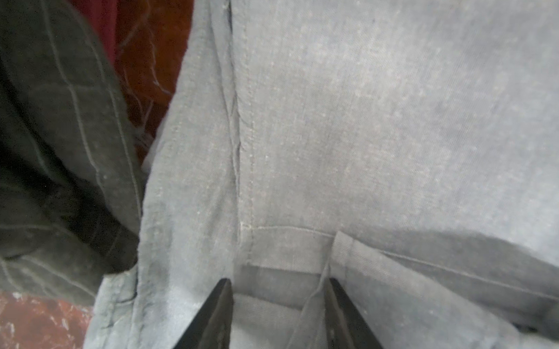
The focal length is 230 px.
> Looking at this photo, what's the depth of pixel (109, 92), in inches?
roughly 3.1 in
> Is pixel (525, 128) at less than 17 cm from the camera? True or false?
true
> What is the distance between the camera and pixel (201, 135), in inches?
roughly 3.5 in
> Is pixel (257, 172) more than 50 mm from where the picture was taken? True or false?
true
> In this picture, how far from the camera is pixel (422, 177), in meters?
roughly 0.082 m
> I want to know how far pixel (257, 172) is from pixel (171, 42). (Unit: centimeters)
roughly 6.7 cm
